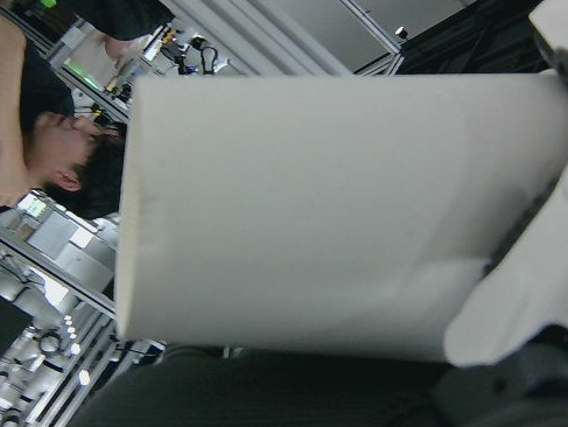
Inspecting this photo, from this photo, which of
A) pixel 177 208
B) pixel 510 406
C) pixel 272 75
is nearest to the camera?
pixel 510 406

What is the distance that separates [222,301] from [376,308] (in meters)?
0.030

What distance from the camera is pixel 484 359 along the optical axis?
79mm

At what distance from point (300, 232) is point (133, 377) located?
3.8 centimetres

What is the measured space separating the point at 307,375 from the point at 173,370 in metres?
0.022

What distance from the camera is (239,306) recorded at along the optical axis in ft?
0.341

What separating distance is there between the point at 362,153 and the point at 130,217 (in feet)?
0.152

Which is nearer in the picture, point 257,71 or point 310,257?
point 310,257

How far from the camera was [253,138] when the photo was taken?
0.341 ft

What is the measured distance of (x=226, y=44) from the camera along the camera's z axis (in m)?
0.476

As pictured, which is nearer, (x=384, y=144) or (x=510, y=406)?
(x=510, y=406)

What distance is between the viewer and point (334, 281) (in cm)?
10.2

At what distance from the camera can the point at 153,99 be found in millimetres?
108

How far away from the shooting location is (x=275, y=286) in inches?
4.01

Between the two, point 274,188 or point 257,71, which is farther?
point 257,71

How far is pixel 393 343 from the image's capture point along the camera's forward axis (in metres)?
0.109

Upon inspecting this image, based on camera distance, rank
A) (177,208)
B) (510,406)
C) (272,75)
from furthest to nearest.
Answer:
(272,75) > (177,208) > (510,406)

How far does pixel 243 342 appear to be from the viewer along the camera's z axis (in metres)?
0.111

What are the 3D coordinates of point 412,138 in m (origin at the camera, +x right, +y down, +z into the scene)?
(0.025, -0.015, 0.105)

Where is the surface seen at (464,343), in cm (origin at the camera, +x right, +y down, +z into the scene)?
(2.8, 2.0, 8.3)

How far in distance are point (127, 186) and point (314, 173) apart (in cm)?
3.7

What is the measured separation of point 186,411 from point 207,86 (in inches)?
2.51

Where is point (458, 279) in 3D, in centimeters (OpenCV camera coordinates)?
(3.4, 1.3, 10.6)
